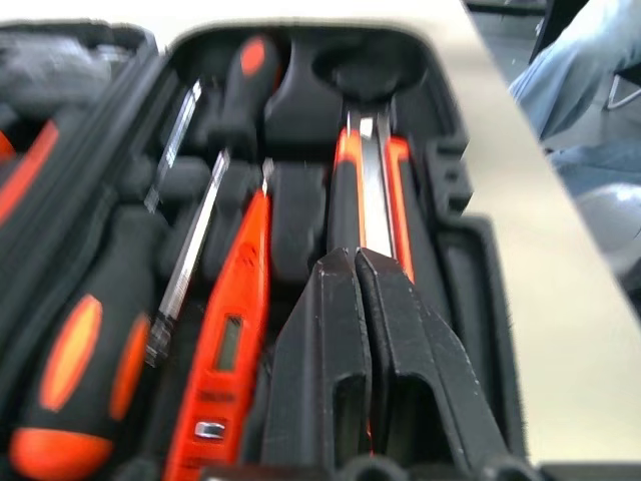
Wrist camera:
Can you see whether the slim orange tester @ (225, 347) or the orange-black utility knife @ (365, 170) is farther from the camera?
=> orange-black utility knife
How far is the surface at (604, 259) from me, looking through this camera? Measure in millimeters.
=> 148
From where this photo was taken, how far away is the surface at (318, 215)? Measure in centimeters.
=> 13.6
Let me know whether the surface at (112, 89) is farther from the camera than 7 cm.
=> Yes.
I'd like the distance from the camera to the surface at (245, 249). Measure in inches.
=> 5.1
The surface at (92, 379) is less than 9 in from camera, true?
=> Yes.
